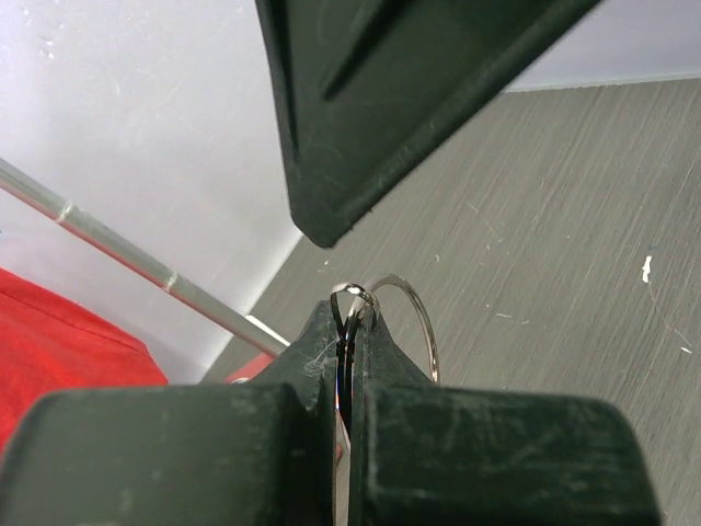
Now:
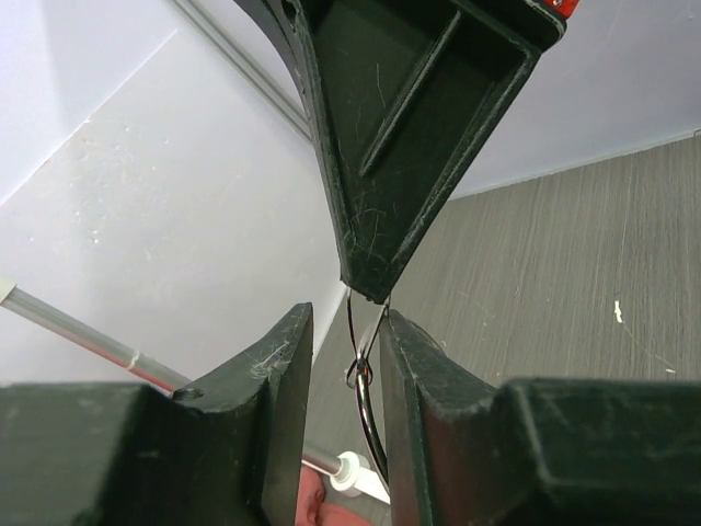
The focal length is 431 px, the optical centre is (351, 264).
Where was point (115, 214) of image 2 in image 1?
[77, 25]
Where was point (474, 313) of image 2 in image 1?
[480, 233]
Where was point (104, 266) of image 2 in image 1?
[61, 91]
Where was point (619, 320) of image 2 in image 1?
[645, 279]
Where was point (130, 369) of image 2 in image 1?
[60, 223]
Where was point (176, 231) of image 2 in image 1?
[155, 65]
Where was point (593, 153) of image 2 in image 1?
[681, 67]
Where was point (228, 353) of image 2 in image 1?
[202, 219]
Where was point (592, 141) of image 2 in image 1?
[686, 50]
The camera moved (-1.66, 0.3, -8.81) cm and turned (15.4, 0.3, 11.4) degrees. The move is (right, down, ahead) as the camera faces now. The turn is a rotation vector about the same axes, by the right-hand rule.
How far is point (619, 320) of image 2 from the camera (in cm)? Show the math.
Match in image 1: (645, 279)
Lens distortion: small
Without the rotation = (645, 279) rotated by (-15.4, -0.3, -11.4) degrees = (659, 337)
Disparity in x = 659 - 619 = 40 px
Pixels from centre = 659 - 351 = 308 px
Depth = (focal length * move right - pixels from centre * move ahead) / disparity = (431 * (-1.66) - 308 * (-8.81)) / 40 = (-715.46 - (-2713.48)) / 40 = 1998.02 / 40 = 50.0 cm
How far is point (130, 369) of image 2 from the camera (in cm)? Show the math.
Match in image 1: (60, 223)
Lens distortion: small
Without the rotation = (60, 223) rotated by (-15.4, -0.3, -11.4) degrees = (57, 400)
Disparity in x = 57 - 130 = -73 px
Pixels from centre = 57 - 351 = -294 px
Depth = (focal length * move right - pixels from centre * move ahead) / disparity = (431 * (-1.66) - (-294) * (-8.81)) / (-73) = (-715.46 - 2590.14) / (-73) = -3305.6 / (-73) = 45.3 cm
